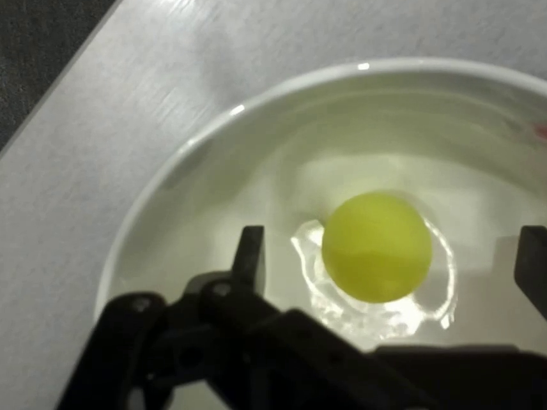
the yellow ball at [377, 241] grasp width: 0.038 meters
